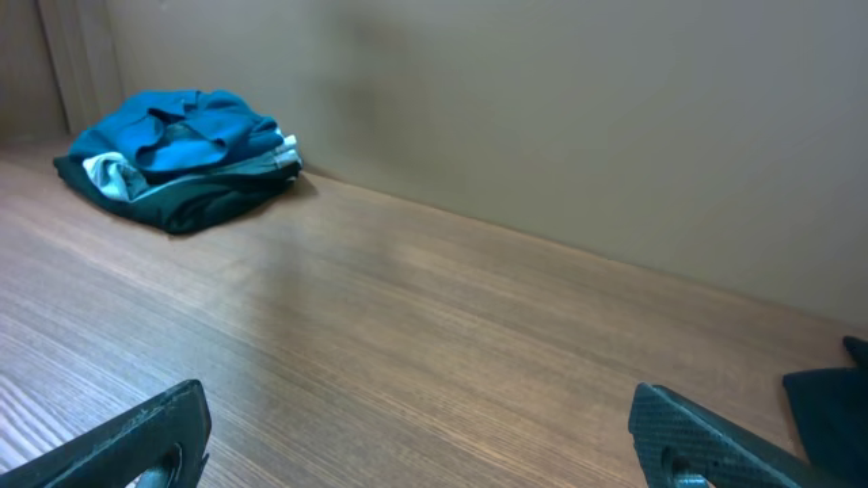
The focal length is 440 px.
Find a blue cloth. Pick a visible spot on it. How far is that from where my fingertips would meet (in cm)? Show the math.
Where the fingertips would meet: at (428, 404), depth ≈ 9.5 cm
Blue cloth: at (185, 130), depth ≈ 59.7 cm
Ahead = object depth - fingertip depth = 59.7 - 9.5 = 50.2 cm
Right of the fingertips ≈ -33.4 cm
Down from the fingertips ≈ -18.8 cm
Total distance = √(ahead² + right² + down²) = √(50.2² + (-33.4)² + (-18.8)²) = 63.2 cm
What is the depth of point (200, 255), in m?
0.489
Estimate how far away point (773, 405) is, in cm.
37.4
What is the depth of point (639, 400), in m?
0.094
